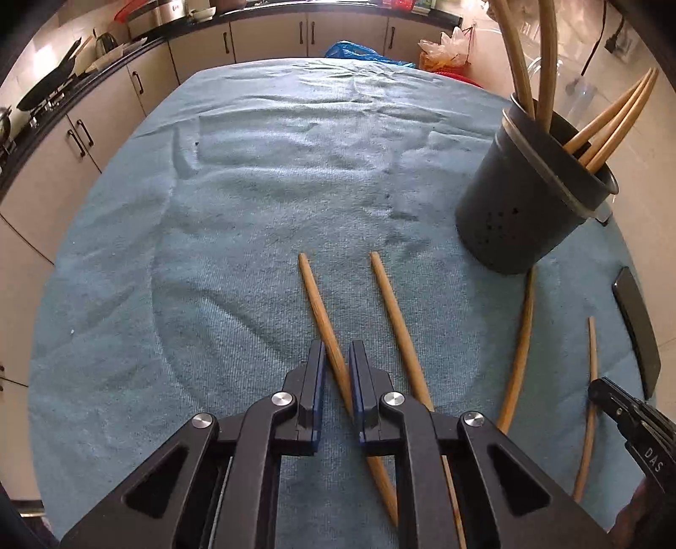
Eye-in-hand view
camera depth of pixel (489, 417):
11.4 cm.
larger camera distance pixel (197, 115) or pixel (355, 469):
Pixel (197, 115).
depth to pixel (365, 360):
10.5 cm.
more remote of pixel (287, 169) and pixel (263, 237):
Pixel (287, 169).
